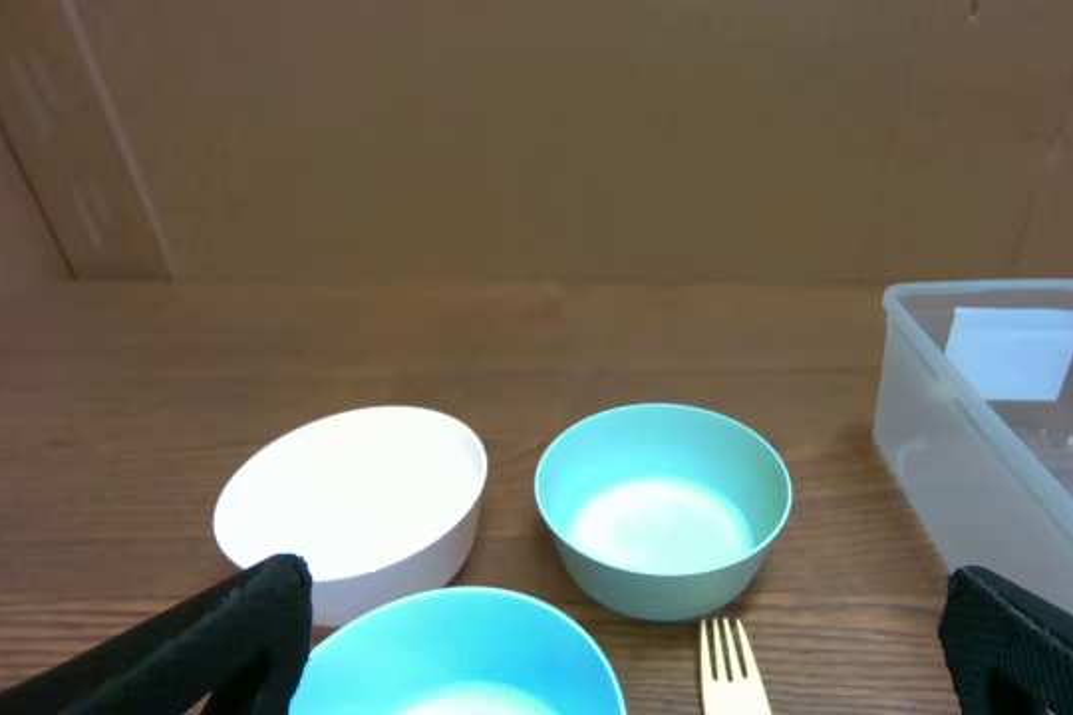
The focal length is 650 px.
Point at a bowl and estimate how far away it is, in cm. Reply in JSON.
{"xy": [662, 479], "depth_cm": 35.8}
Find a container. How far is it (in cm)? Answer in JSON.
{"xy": [1070, 426], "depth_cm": 41.0}
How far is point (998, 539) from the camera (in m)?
0.26
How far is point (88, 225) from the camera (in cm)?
58.3
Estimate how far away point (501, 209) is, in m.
0.58
